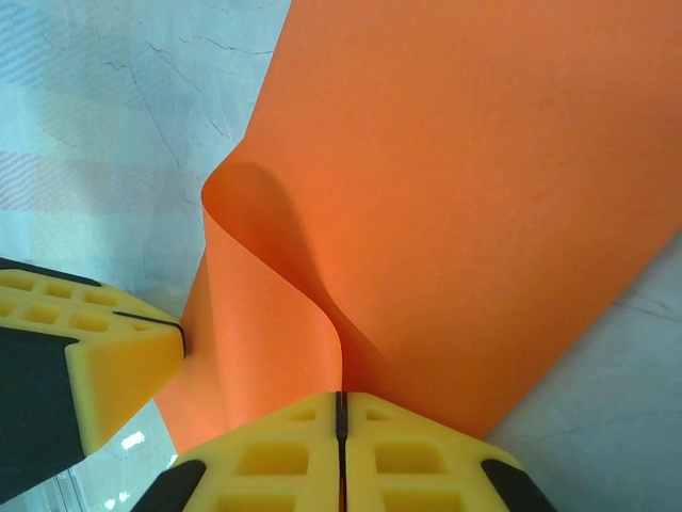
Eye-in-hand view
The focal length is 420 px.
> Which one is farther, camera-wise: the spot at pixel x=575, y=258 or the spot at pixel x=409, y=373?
the spot at pixel x=409, y=373
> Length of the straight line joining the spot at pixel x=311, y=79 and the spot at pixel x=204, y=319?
roughly 8.2 cm
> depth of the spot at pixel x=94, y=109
roughly 20.1 cm
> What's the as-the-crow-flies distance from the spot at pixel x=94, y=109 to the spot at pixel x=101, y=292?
roughly 10.8 cm
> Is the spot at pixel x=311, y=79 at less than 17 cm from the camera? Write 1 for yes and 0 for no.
1
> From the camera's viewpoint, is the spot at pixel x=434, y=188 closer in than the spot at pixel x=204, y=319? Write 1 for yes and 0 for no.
1
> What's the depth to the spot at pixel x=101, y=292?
roughly 14.3 cm
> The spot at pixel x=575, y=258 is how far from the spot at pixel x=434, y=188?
roughly 2.8 cm
